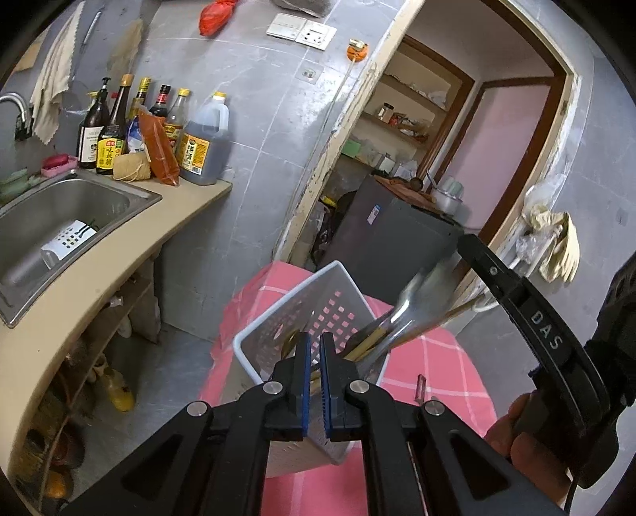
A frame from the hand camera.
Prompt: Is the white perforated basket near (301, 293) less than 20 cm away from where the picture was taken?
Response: Yep.

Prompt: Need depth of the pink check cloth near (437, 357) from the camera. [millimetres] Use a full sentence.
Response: The pink check cloth near (437, 357) lies at roughly 401 mm from the camera.

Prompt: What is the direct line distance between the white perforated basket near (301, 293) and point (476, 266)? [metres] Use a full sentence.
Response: As the crow flies, the white perforated basket near (301, 293) to point (476, 266) is 0.116 m.

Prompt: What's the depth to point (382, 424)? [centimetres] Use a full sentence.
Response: Looking through the camera, point (382, 424) is about 5.9 cm away.

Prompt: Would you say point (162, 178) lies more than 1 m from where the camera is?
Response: Nope.

